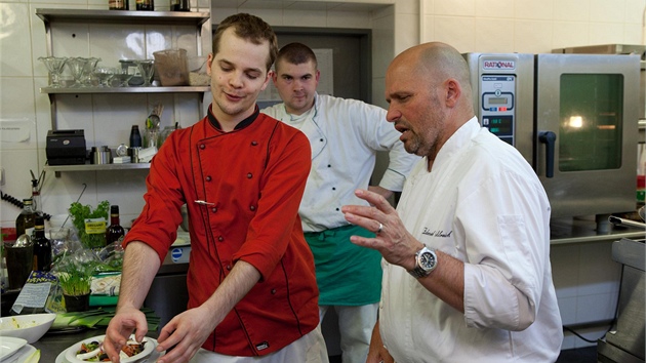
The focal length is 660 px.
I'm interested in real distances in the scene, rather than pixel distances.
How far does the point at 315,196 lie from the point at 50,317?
1498 millimetres

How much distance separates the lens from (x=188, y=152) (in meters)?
1.93

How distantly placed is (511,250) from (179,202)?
951 millimetres

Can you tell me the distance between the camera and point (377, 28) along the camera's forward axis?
4109mm

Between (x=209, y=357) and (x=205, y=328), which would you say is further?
(x=209, y=357)

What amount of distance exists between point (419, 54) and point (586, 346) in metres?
3.26

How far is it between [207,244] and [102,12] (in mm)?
1876

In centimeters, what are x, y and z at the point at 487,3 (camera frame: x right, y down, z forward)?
(100, -109, 404)

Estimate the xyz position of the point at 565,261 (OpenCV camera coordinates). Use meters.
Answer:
(1.54, 0.51, 4.20)

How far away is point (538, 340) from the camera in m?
1.62

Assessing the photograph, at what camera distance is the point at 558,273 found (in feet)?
13.8

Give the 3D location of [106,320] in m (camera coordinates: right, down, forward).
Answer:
(-0.69, 0.44, 2.09)

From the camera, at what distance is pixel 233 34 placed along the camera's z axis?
183 centimetres

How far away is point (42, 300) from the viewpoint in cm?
221

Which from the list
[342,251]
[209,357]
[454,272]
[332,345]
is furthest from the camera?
[332,345]

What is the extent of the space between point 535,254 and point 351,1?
105 inches

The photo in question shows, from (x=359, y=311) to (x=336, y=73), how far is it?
65.1 inches

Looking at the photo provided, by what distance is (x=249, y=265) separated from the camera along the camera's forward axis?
169 cm

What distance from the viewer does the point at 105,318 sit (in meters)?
2.10

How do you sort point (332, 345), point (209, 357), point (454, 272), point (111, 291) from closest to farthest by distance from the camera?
point (454, 272) → point (209, 357) → point (111, 291) → point (332, 345)

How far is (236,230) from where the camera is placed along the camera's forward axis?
6.14 ft

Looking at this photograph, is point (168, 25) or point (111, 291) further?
point (168, 25)

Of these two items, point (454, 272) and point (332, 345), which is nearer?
point (454, 272)
